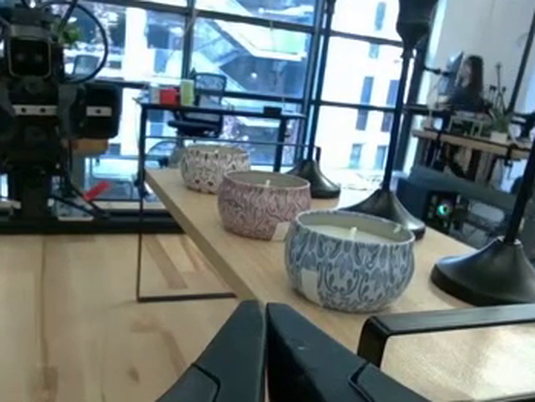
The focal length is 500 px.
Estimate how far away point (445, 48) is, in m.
4.415
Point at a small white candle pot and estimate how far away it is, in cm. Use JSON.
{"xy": [347, 247], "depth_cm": 22.0}
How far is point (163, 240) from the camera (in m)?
0.749
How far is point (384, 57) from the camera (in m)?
4.757
